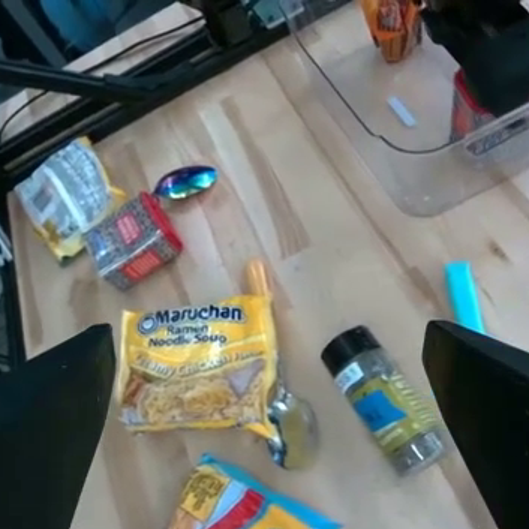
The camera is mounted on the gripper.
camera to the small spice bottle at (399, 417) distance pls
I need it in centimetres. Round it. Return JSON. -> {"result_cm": 33}
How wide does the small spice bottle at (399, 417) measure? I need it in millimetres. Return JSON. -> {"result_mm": 40}
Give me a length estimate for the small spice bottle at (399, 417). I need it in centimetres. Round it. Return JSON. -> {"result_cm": 10}
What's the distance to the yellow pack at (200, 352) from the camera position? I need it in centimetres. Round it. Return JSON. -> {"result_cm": 41}
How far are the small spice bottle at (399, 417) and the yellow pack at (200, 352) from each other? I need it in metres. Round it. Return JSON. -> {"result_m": 0.16}
